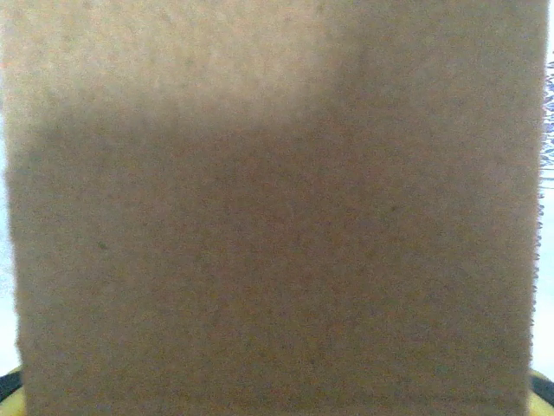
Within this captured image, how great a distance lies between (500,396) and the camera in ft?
0.173

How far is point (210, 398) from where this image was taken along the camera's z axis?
5.3 centimetres

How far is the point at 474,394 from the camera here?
53mm
